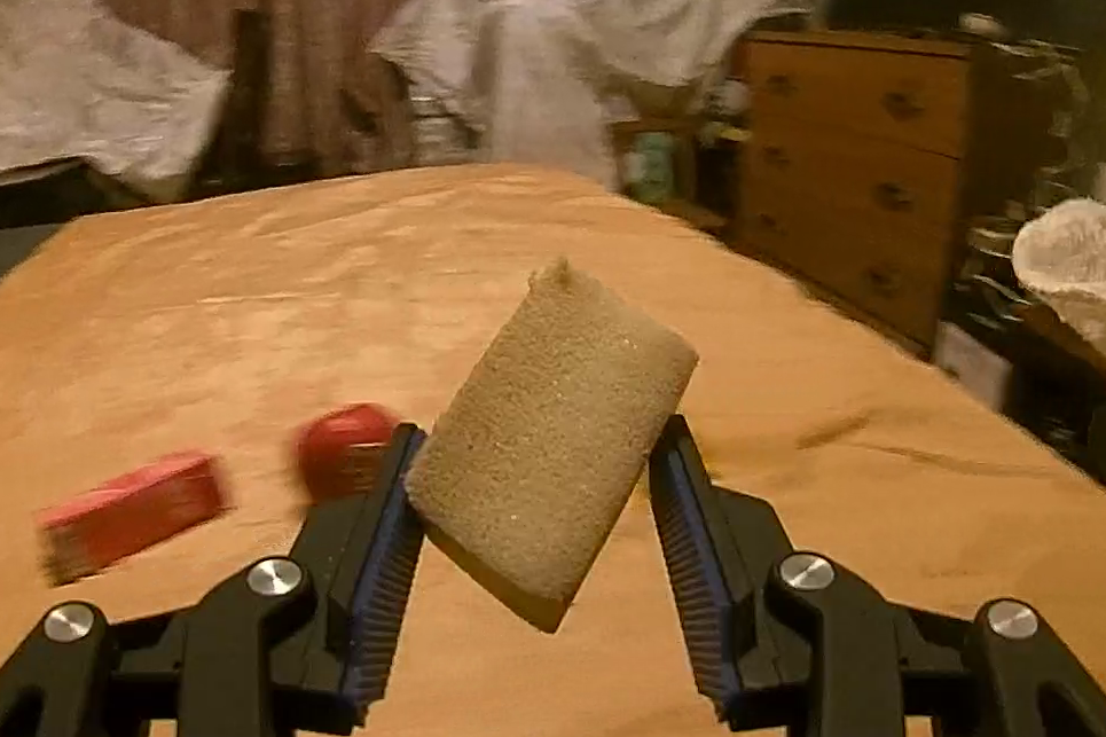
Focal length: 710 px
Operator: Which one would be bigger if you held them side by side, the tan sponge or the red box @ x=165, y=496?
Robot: the red box
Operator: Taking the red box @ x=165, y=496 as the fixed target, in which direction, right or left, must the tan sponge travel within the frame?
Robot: left
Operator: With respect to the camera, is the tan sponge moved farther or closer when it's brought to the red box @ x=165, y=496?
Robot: farther
